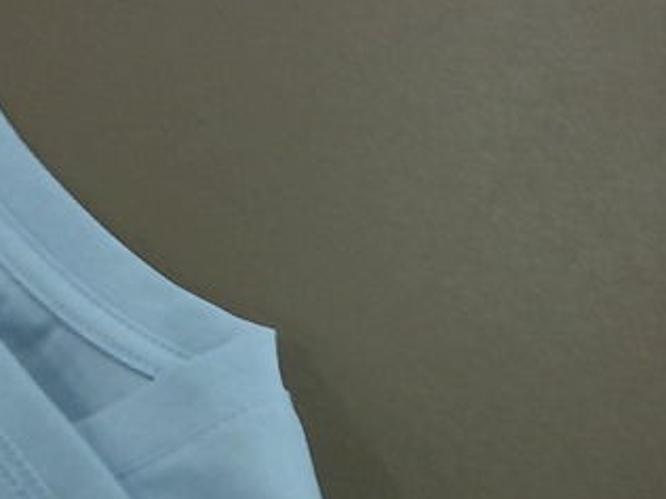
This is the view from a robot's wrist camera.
Pixel column 464, row 481 sits 21 cm from the camera.
The distance between the lens and pixel column 658, row 184 is 24 cm.
The depth of pixel column 401, row 297 is 23 cm.
In the comparison between pixel column 258, row 207 and pixel column 471, row 466, the closer to the camera is pixel column 471, row 466.
From where the picture was taken, pixel column 224, row 344 is about 23 cm away.
